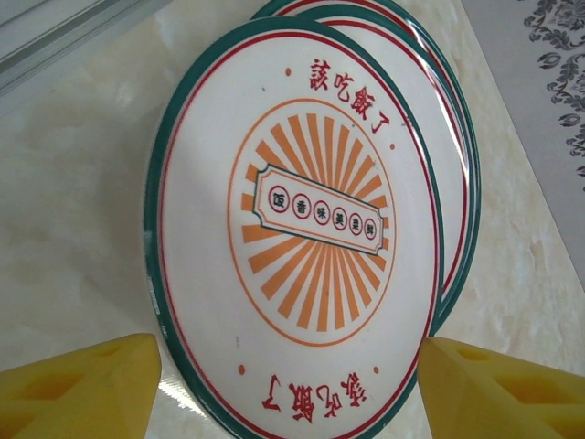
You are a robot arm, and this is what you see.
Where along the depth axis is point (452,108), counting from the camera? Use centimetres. 22.4 cm
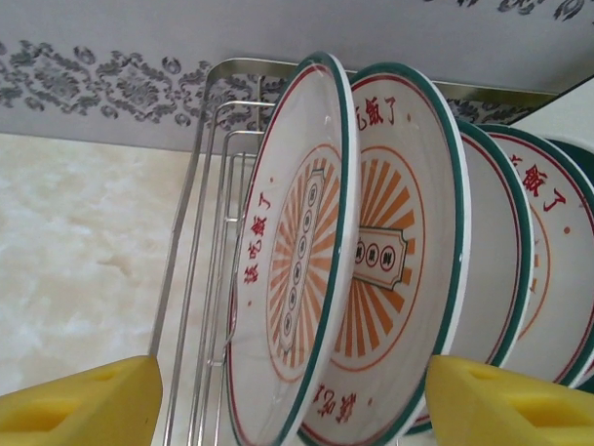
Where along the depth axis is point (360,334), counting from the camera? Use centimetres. 19.2 cm
